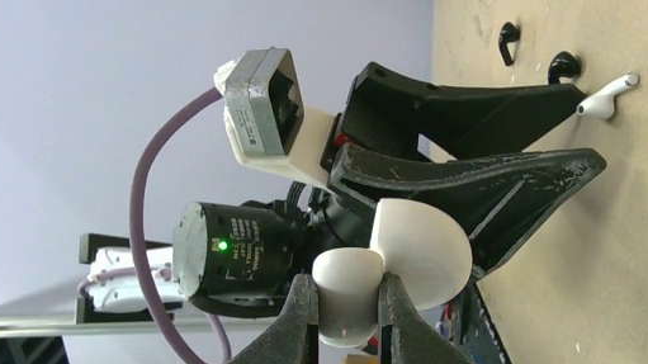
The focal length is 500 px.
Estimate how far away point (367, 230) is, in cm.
28.7
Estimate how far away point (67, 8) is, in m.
0.771
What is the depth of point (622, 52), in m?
0.232
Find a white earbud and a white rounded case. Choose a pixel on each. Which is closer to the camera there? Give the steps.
White earbud: pixel (606, 97), depth ~ 23.7 cm
White rounded case: pixel (374, 268), depth ~ 13.5 cm
Depths: 13.5 < 23.7
Answer: white rounded case
